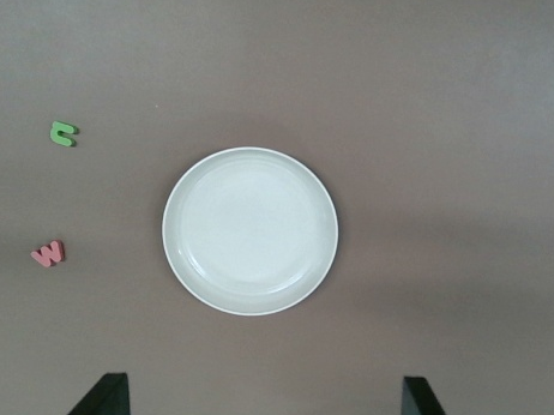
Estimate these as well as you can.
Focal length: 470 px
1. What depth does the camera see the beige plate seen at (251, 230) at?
Approx. 0.543 meters.
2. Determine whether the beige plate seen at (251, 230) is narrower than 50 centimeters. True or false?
True.
